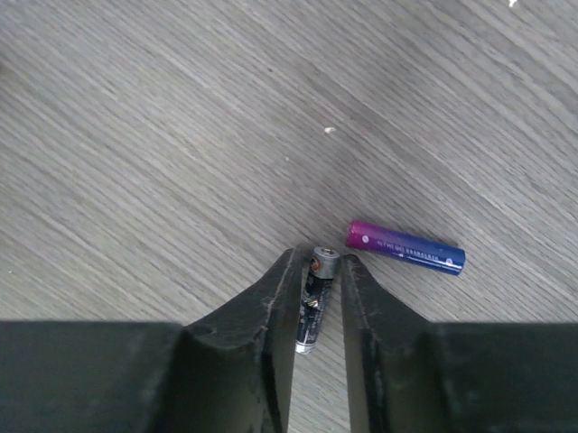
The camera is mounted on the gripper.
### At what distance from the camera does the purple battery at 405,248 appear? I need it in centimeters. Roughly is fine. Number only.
14

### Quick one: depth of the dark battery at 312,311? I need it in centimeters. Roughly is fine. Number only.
15

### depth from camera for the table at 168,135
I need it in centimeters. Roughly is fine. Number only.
15

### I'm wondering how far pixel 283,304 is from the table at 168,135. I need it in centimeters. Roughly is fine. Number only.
9

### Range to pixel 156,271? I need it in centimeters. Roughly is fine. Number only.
17

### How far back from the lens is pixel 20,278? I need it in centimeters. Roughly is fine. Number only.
18

